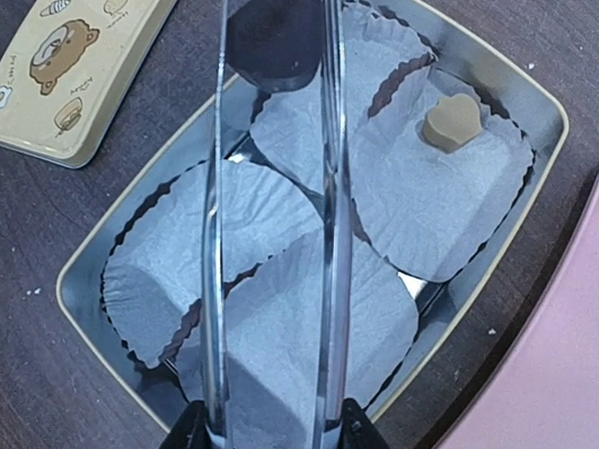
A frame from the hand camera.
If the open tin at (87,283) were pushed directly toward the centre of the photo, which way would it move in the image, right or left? right
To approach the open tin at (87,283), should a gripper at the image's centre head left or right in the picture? left
